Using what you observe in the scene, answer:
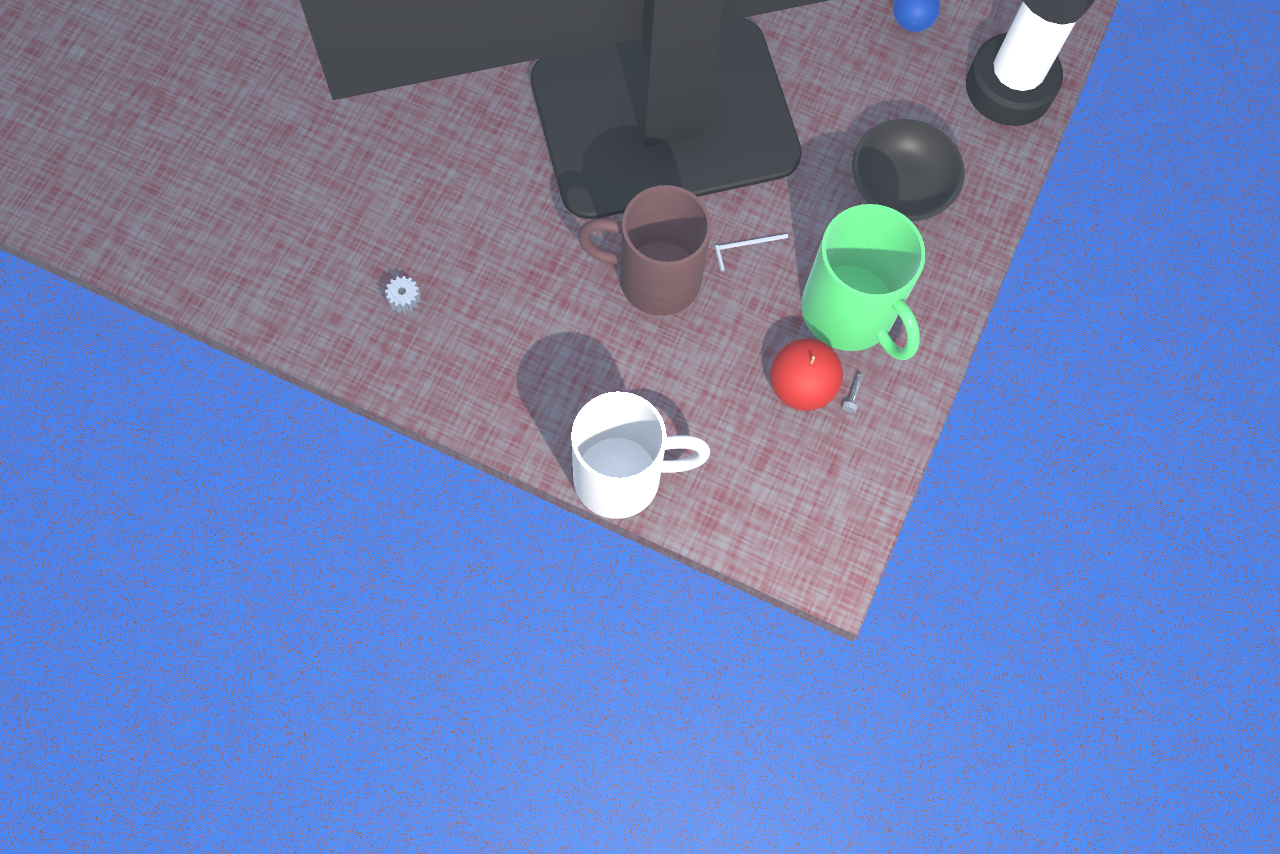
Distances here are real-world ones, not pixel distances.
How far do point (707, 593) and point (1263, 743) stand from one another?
30.45 inches

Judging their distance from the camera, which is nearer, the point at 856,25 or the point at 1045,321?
the point at 856,25

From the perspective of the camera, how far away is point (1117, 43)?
2161mm

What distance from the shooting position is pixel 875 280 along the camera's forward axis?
1.167 meters

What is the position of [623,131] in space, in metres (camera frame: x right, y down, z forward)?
(-0.015, -0.264, 1.199)

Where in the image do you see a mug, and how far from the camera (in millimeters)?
(622, 451), 1109 millimeters

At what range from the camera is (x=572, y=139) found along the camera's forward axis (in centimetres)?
119.5

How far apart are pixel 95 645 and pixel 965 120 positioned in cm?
130.7

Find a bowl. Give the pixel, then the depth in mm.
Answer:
[908, 168], 1204 mm

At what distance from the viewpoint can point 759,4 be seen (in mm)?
1081

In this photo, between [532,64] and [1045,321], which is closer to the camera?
[532,64]

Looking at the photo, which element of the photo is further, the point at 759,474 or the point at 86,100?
the point at 86,100

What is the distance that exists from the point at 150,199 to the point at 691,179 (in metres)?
0.474

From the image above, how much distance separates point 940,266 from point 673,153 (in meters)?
0.256

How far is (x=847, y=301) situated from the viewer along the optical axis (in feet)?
3.488

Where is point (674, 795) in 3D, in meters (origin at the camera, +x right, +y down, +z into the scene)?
(0.045, 0.483, 1.760)

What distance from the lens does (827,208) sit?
1.193m

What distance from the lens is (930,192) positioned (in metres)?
1.196

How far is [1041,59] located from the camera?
1.153 m
